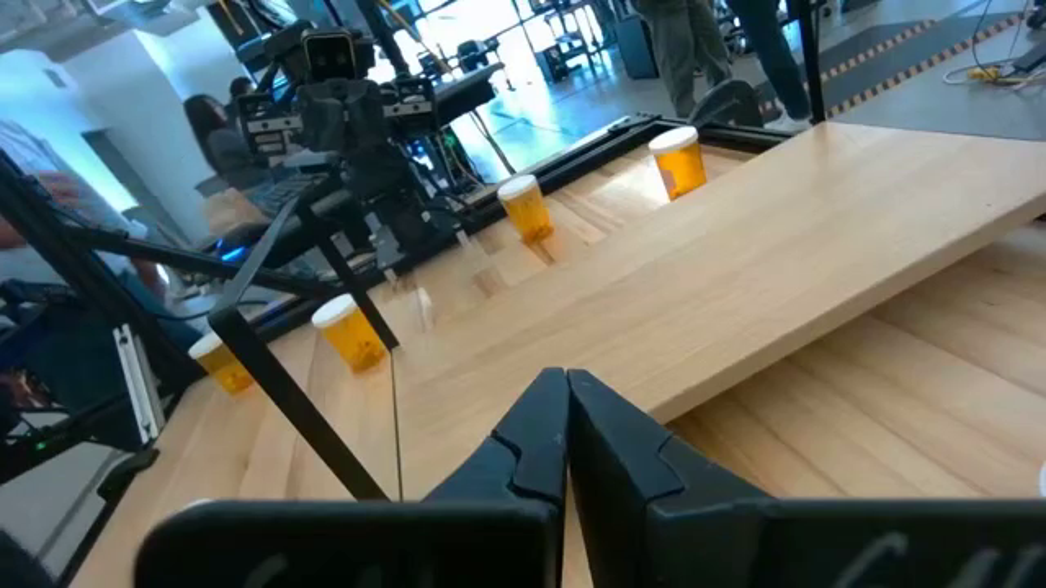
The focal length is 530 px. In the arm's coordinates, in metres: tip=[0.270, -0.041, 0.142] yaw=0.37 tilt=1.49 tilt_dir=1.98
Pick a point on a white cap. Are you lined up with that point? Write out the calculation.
White cap: pixel (674, 139)
Spot straight below the gripper: below the image
Offset right in the image ≈ 0.115 m
Offset up in the image ≈ 0.425 m
Image right, in the arm's axes = (cos(yaw), sin(yaw)) = (cos(0.37), sin(0.37)) = (0.932, 0.362)
Image up, in the arm's axes = (-sin(yaw), cos(yaw)) = (-0.362, 0.932)
Move = offset right × image right + offset up × image up = 0.115 × (0.932, 0.362) + 0.425 × (-0.362, 0.932) = (-0.047, 0.438) m
Target = tip + move = (0.270, -0.041) + (-0.047, 0.438) = (0.223, 0.397) m
Distance to move = √((-0.047)² + 0.438²) = 0.441 m
Lined up (within 0.02 m)? 0.441 ≥ 0.02, so no
